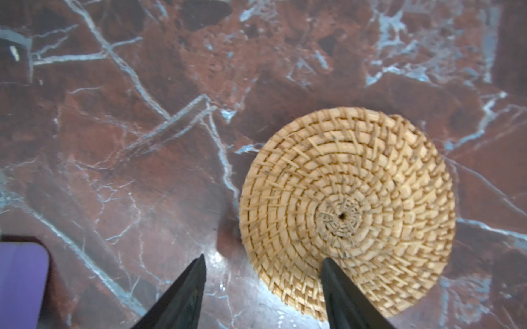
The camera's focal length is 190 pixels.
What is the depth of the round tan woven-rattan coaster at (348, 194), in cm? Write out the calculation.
Actual size ~ 10.4 cm
Opposite edges: (240, 219), (454, 206)
Apparent size = sqrt((454 - 240)**2 + (219 - 206)**2) = 214 px
Distance from the camera = focal length * actual size / apparent size = 190 * 10.4 / 214 = 9.2 cm
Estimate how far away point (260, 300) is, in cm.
10.9
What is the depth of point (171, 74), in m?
0.103
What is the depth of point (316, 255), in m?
0.097
